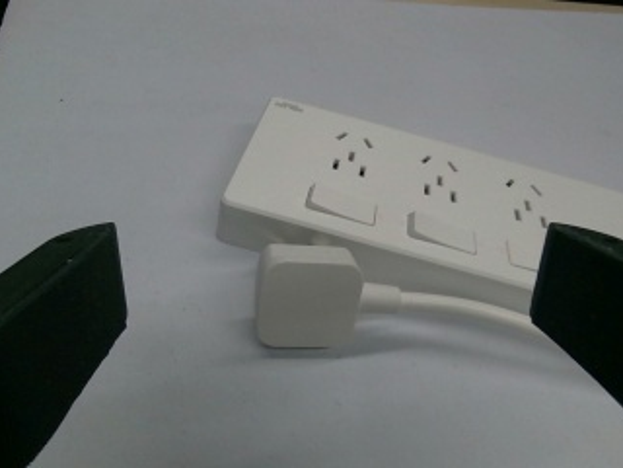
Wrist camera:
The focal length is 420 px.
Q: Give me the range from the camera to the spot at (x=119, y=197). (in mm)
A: Its depth is about 192 mm.
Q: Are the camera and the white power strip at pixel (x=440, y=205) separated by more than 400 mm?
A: no
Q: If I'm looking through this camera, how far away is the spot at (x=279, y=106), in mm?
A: Somewhere near 222 mm.
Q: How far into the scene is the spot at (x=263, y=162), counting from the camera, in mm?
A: About 190 mm.
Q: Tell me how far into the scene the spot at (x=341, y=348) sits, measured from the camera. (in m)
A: Roughly 0.165 m.
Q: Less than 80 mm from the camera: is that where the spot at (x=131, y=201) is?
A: no
